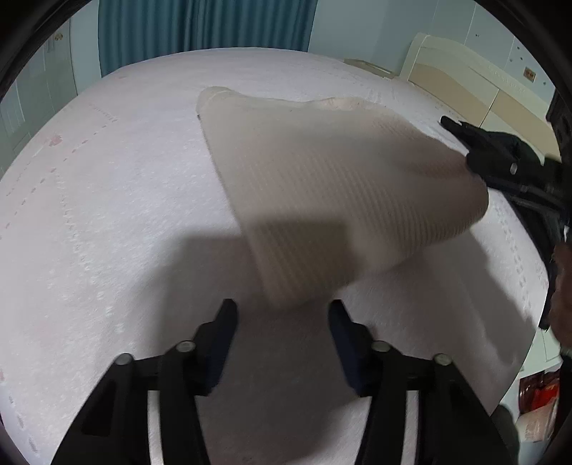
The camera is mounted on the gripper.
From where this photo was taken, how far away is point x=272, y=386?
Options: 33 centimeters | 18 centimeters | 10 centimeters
10 centimeters
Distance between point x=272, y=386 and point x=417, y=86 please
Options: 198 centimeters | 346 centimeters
198 centimeters
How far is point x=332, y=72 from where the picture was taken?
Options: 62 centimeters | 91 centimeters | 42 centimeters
62 centimeters
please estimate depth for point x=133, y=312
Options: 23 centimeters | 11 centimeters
11 centimeters
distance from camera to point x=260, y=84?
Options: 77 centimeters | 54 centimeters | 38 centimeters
38 centimeters
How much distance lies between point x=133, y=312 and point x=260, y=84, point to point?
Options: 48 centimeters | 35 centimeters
48 centimeters
